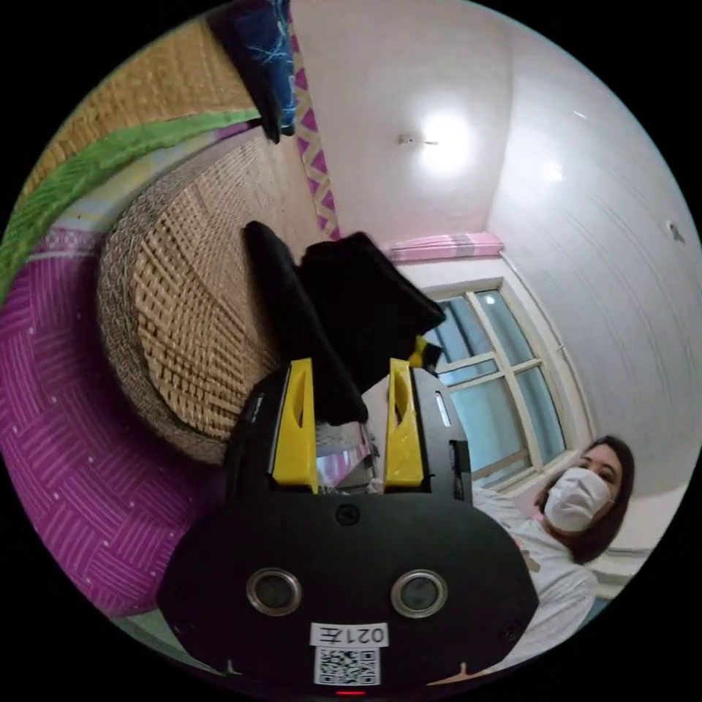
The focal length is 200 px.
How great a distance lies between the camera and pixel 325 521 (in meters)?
0.044

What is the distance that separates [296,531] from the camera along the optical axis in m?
0.041

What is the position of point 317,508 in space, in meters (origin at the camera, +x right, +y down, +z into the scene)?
(-0.011, 0.041, 0.046)

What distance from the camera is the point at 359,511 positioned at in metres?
0.046

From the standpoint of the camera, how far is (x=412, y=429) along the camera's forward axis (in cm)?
7.8

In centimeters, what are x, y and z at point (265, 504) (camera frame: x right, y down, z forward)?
(-2.6, 4.2, 4.6)

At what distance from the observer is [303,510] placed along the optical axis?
0.046 metres

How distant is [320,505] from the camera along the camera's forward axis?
4.7 cm

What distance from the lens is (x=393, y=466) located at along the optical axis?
6.4 cm

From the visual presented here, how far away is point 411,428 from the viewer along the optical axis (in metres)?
0.078

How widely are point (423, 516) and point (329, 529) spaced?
0.99 inches

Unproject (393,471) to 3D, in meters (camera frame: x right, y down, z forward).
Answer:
(0.013, 0.039, 0.063)

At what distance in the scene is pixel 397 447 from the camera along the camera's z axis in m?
0.071
